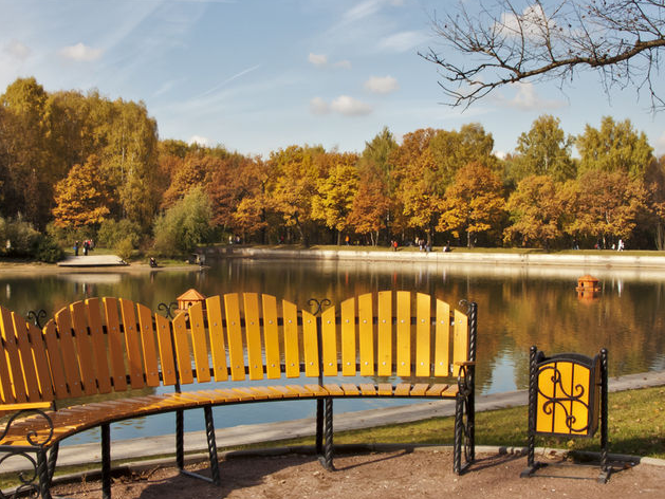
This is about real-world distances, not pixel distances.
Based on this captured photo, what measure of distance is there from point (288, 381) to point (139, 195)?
2176 inches

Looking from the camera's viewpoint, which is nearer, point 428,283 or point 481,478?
point 481,478

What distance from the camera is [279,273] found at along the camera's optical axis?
52.0m

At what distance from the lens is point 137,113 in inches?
2753

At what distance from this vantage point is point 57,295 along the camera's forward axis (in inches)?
1316

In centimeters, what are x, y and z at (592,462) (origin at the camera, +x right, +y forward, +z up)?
(220, 641, -180)

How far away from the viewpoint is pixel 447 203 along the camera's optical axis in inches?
3002

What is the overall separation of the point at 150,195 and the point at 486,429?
2479 inches

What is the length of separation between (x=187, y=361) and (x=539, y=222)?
68.8 m

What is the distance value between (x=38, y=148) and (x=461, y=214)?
39547 mm

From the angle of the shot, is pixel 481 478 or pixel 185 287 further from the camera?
pixel 185 287

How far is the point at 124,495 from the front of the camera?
5915 mm

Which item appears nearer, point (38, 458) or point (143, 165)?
point (38, 458)

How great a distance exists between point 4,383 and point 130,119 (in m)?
67.2

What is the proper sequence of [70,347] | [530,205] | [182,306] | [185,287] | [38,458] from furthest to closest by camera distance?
[530,205], [185,287], [182,306], [70,347], [38,458]

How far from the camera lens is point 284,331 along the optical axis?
6862 millimetres

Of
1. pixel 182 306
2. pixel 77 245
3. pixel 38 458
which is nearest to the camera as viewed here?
pixel 38 458

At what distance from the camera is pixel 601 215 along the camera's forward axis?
72.7 m

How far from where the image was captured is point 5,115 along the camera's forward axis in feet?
219

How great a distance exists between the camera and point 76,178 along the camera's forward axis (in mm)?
65565

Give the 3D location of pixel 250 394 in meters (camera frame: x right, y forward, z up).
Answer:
(-0.66, 6.26, -1.17)

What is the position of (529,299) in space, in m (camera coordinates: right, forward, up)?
(8.43, 32.51, -2.15)

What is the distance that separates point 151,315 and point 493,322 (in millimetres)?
19190
